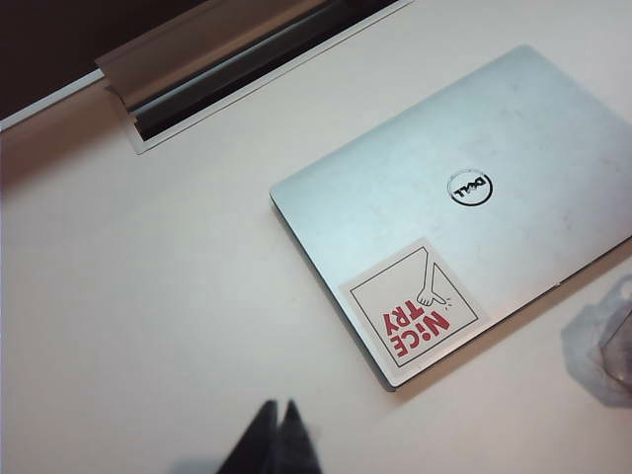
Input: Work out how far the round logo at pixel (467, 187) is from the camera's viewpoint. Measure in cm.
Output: approx. 42.1 centimetres
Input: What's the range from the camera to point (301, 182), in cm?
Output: approx. 45.0 centimetres
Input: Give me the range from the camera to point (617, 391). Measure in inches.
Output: approx. 13.6 inches
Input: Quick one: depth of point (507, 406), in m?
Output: approx. 0.351 metres
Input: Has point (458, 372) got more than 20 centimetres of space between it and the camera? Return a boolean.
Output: true
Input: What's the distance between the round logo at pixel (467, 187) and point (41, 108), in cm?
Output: approx. 54.4 centimetres
